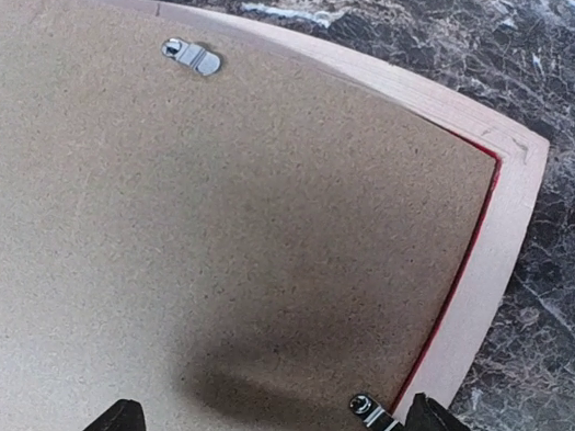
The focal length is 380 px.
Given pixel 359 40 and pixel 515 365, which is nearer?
pixel 515 365

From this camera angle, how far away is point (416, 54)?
0.455 feet

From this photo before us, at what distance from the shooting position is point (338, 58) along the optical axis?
4.84 inches

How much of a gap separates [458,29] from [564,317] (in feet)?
0.414

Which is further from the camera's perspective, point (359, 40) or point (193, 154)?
point (359, 40)

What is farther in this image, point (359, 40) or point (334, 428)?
point (359, 40)

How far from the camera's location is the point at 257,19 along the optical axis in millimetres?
151

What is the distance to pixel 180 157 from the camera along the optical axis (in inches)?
4.65

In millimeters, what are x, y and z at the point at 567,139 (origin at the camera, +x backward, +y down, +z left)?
(-125, -33, -117)

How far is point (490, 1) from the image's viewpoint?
0.451ft

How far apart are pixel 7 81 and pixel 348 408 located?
19.0 cm

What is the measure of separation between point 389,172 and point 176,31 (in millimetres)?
90

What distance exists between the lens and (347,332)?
11.1cm

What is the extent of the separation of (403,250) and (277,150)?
50 mm

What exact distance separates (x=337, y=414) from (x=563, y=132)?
141 mm

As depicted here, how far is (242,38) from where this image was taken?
0.129m

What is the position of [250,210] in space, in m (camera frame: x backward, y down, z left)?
(-0.115, -0.002, 0.011)

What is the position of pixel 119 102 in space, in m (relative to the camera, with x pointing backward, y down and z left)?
(-0.121, -0.041, 0.059)

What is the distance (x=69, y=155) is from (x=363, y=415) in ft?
0.450

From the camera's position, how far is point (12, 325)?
0.119 metres

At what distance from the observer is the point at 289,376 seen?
4.32 inches
